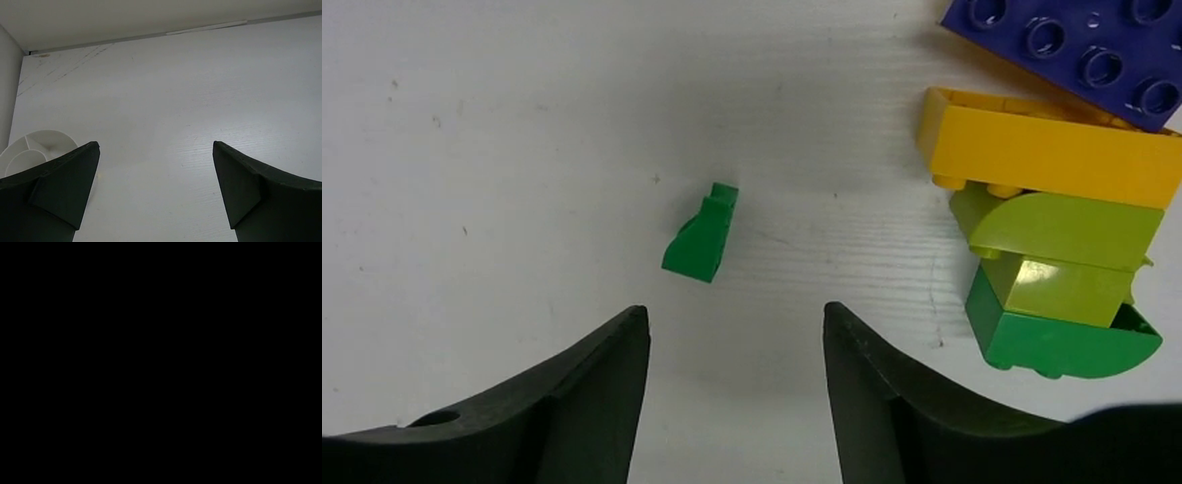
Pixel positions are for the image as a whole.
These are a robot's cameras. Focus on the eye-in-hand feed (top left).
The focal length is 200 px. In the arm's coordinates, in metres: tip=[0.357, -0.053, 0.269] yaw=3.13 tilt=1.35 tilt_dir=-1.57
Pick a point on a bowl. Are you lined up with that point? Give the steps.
Bowl: at (30, 151)
Spot straight below the gripper: (164, 191)
Offset right in the picture ≈ -0.200 m
Offset up in the picture ≈ 0.043 m
Picture right, in the arm's axes = (cos(yaw), sin(yaw)) = (cos(3.13), sin(3.13)) = (-1.000, 0.012)
Picture up, in the arm's axes = (-sin(yaw), cos(yaw)) = (-0.012, -1.000)
Move = offset right × picture right + offset up × picture up = -0.200 × (-1.000, 0.012) + 0.043 × (-0.012, -1.000) = (0.199, -0.045) m
Target = tip + move = (0.357, -0.053) + (0.199, -0.045) = (0.556, -0.098) m
Distance to move = √(0.199² + (-0.045)²) = 0.204 m
Lined up (within 0.02 m)? 0.204 ≥ 0.02, so no
